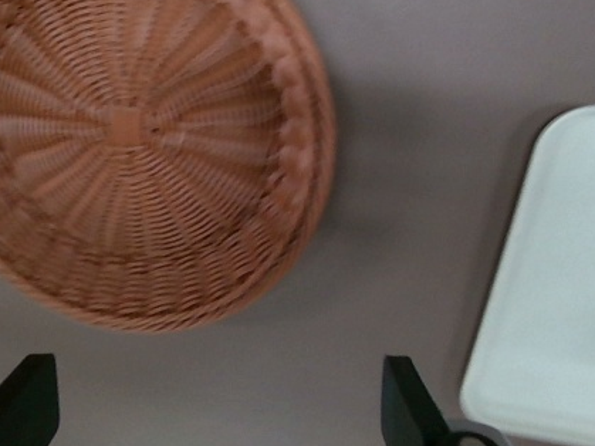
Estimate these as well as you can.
Q1. In which direction and by how much should the end effector translate sideways to align with the bare basket near [121, 114] (centimeters)? Answer in JSON. Use signs: + is right.
A1. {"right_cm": -9}

Q2. What is the up/down distance the TCP must travel in the tool frame to align with the bare basket near [121, 114] (centimeters)? Answer in JSON. Use signs: + is up.
A2. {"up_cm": 6}

Q3. Say the depth of the bare basket near [121, 114]. Give it in centimeters. Answer in JSON.
A3. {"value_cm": 40}

